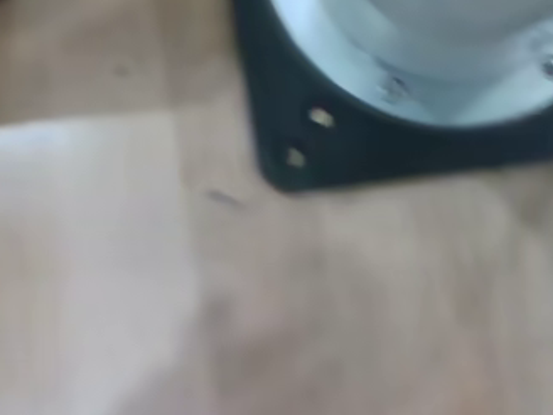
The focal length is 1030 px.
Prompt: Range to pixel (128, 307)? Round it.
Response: Looks like 33 cm.

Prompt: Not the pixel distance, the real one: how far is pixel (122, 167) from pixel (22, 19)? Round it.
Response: I get 6 cm.

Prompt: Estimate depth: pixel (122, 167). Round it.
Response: The camera is 34 cm from pixel (122, 167).

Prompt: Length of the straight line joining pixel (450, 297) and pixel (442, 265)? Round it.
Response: Close to 1 cm.

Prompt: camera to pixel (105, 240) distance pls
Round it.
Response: About 34 cm.

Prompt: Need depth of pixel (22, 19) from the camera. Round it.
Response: Estimated at 34 cm.

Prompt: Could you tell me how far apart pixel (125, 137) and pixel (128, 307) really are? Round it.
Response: It comes to 6 cm.

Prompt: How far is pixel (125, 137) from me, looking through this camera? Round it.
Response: 34 cm.

